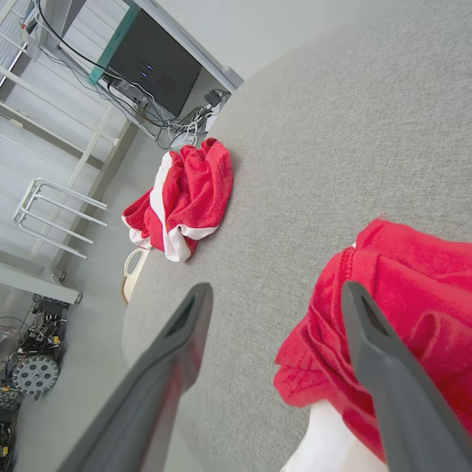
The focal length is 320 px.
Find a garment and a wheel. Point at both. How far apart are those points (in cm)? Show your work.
Garment: pixel (176, 214), depth: about 33.5 cm
Wheel: pixel (37, 369), depth: about 166.4 cm
Offset in the image plane: about 127.6 cm
Depth offset = 166.4 - 33.5 = 132.9 cm
Straight-line distance = sqrt(offset in the image plane^2 + depth offset^2) = sqrt(127.6^2 + 132.9^2) = 184.2 cm
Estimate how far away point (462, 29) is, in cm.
22.4
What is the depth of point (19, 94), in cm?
237.5
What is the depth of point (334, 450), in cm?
14.6
